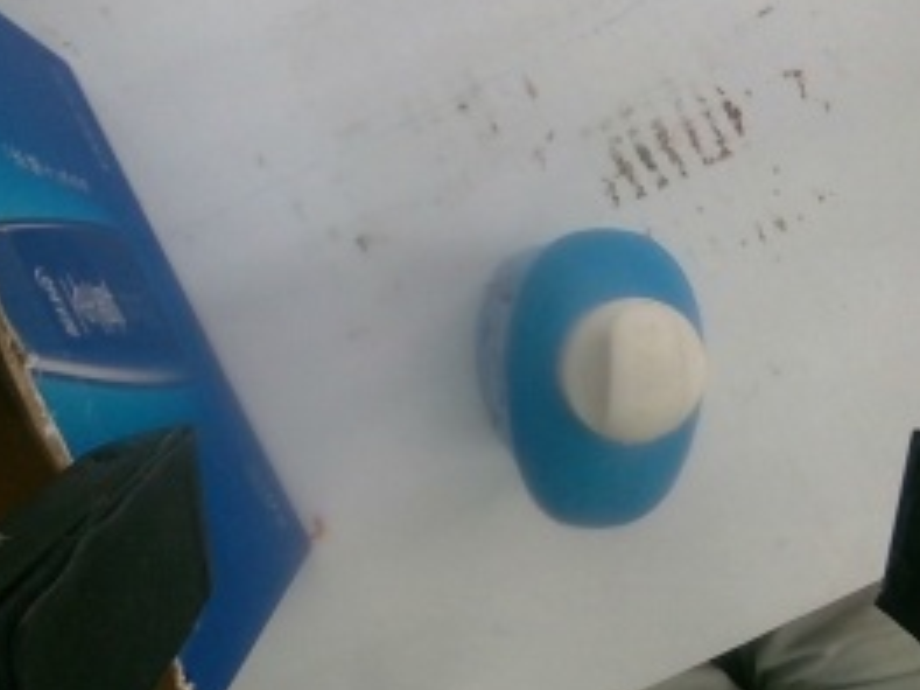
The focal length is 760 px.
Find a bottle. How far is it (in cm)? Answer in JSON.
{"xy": [589, 316], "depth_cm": 17.3}
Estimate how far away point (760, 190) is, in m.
0.355
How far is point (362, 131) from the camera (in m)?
0.344
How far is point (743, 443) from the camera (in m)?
0.369
